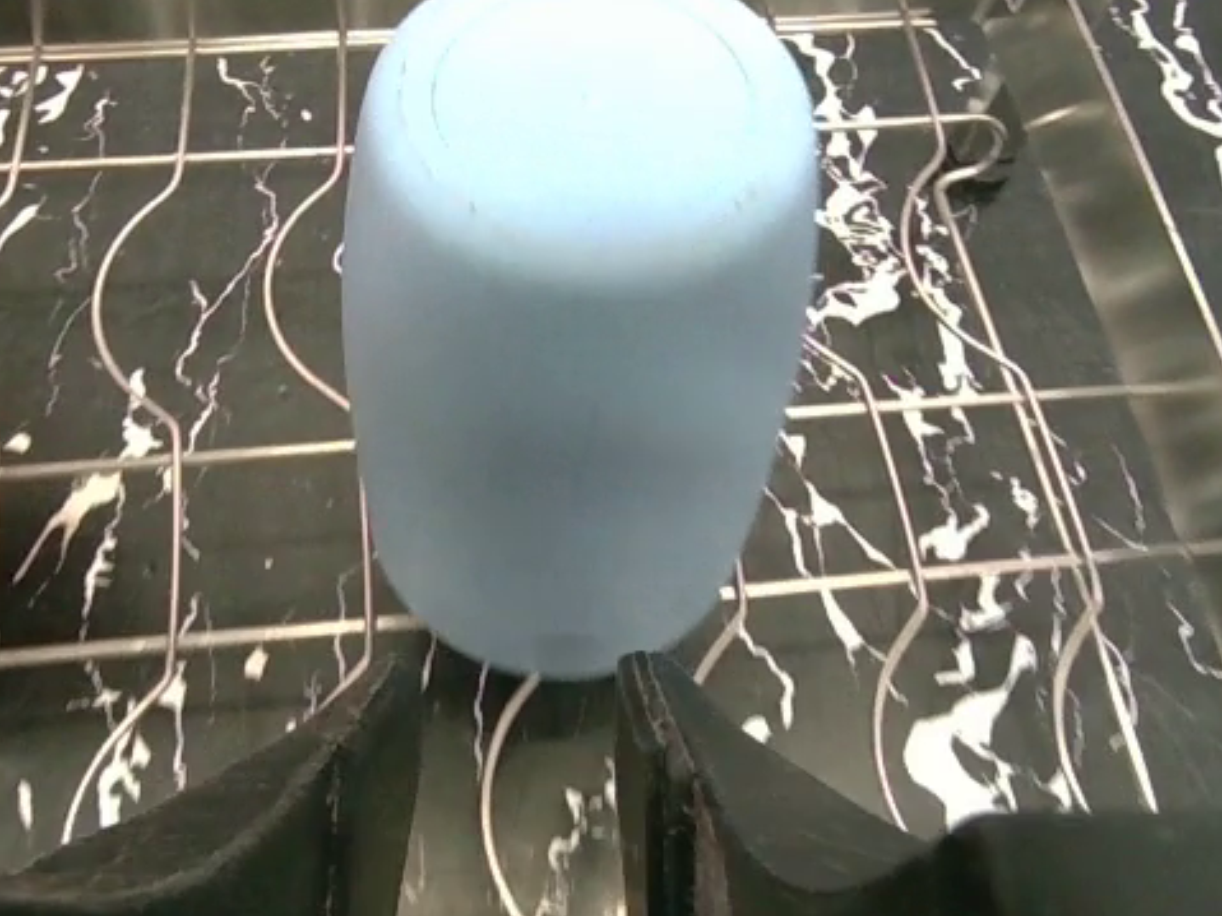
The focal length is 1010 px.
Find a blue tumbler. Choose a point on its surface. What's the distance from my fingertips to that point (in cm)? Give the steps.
Where the fingertips would meet: at (518, 671), depth ~ 14.9 cm
Blue tumbler: at (585, 172), depth ~ 10.9 cm
Forward = object depth - fingertip depth = 10.9 - 14.9 = -4.0 cm
Right of the fingertips ~ 0.9 cm
Down from the fingertips ~ -5.9 cm
Straight-line distance = sqrt(forward**2 + right**2 + down**2) = sqrt((-4.0)**2 + 0.9**2 + (-5.9)**2) = 7.2 cm
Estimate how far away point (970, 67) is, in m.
0.333
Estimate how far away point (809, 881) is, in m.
0.064
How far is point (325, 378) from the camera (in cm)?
27.5
